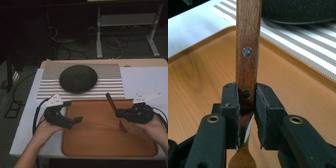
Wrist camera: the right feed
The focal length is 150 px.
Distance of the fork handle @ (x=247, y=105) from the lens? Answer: 92 millimeters
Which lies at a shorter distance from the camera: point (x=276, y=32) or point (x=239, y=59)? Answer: Point (x=239, y=59)
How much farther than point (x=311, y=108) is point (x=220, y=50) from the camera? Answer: 95 millimeters
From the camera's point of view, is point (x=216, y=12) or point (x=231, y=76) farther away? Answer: Point (x=216, y=12)
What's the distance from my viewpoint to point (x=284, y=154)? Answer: 72 millimeters
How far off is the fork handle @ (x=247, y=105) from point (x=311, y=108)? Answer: 126 millimeters
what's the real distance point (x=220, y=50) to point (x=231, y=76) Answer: 75 millimeters
